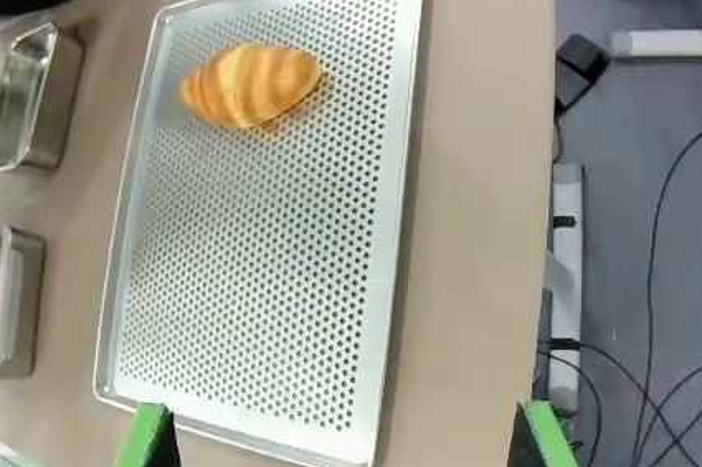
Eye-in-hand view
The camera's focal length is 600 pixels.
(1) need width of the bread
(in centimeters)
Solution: about 7.1 cm
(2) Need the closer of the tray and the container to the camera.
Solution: the tray
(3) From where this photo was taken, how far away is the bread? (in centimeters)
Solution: about 46.1 cm
